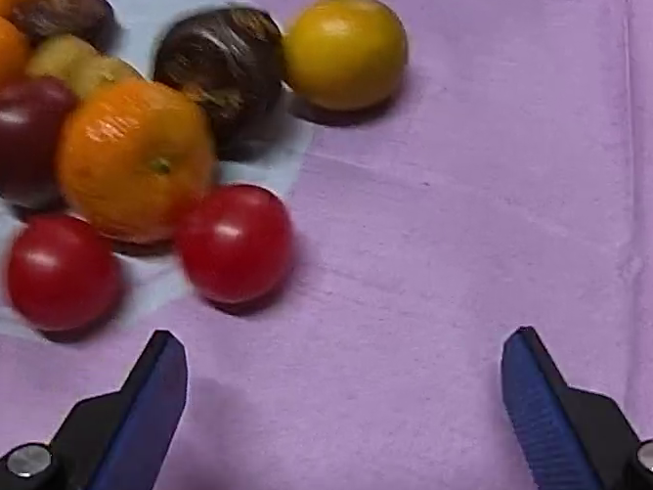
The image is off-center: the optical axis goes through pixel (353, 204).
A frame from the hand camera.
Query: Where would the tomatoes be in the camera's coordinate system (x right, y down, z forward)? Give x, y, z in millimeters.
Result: (-27, 12, 140)
